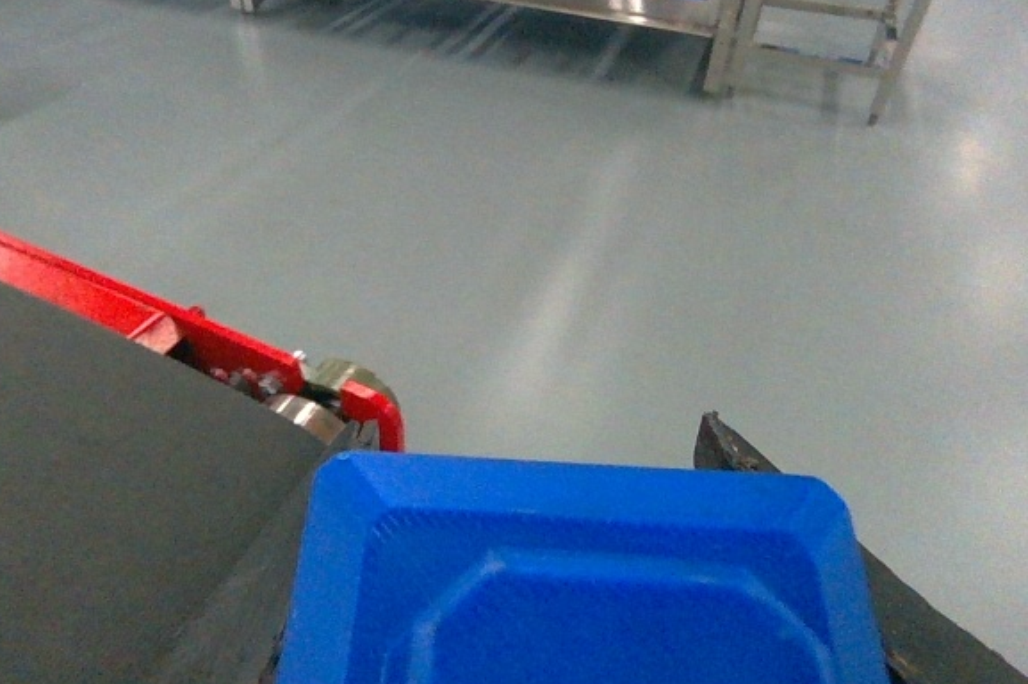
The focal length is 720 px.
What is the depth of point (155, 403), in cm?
41.3
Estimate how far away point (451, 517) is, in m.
0.061
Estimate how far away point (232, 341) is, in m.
0.456
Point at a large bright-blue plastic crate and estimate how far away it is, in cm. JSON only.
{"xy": [460, 579], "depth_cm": 5.9}
